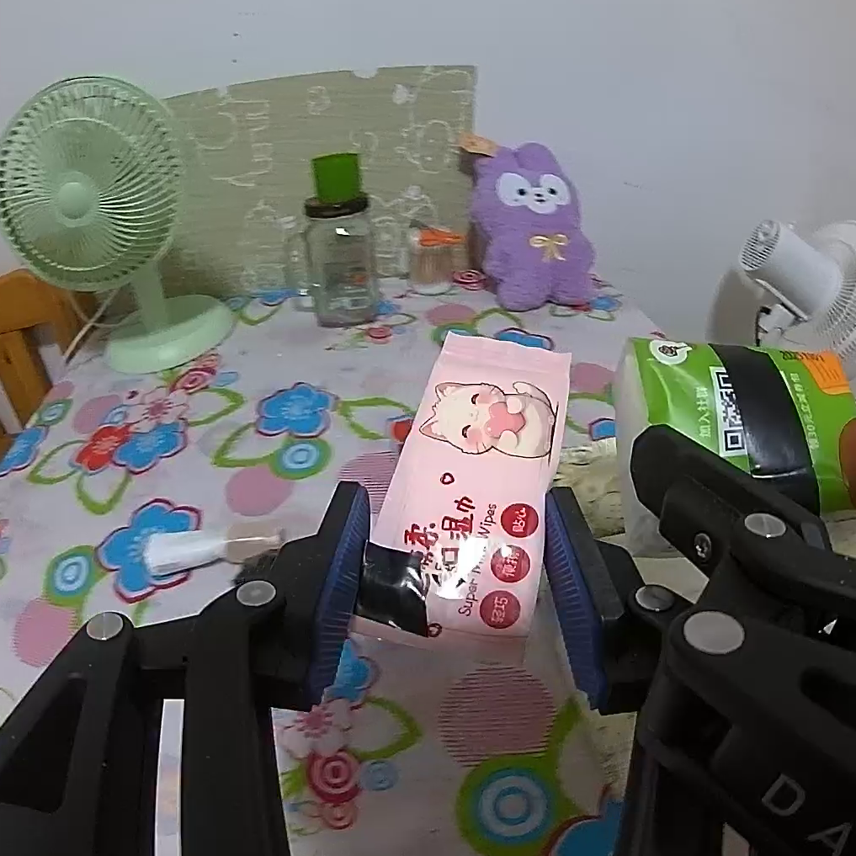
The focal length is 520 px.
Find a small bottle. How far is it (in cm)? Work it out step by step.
Pixel: (340, 244)
Edges: (304, 244), (372, 235)
Apparent span = sqrt((372 - 304)^2 + (244 - 235)^2) = 69 px
Actual span: about 7.3 cm
Depth = focal length * actual span / apparent span = 520 * 7.3 / 69 = 55.0 cm
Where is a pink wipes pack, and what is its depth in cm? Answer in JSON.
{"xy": [452, 571], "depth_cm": 10.8}
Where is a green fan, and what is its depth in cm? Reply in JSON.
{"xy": [87, 168], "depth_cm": 34.9}
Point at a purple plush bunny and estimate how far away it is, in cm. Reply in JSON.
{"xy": [527, 210], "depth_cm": 58.2}
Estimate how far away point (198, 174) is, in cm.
58.0
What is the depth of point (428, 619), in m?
0.102
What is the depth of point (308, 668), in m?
0.067
